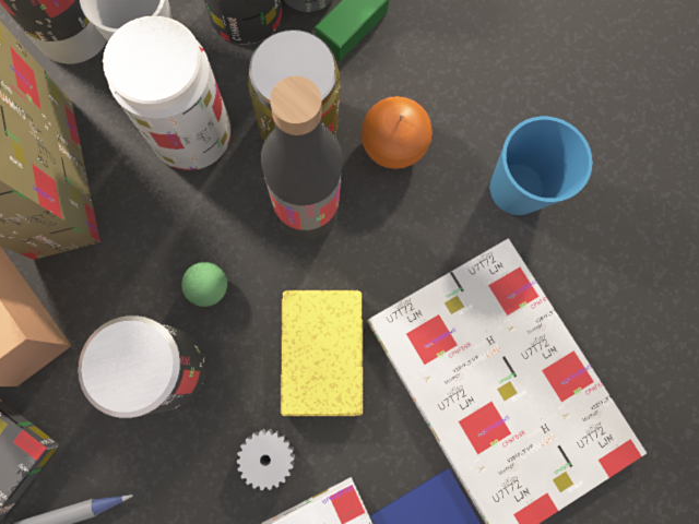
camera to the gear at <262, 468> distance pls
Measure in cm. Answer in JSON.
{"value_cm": 50.8}
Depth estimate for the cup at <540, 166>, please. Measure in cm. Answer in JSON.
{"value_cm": 58.0}
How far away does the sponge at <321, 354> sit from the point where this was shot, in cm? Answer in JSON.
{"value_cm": 52.6}
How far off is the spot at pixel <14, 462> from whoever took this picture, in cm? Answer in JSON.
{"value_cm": 49.6}
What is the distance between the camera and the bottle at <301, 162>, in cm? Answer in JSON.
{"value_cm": 40.4}
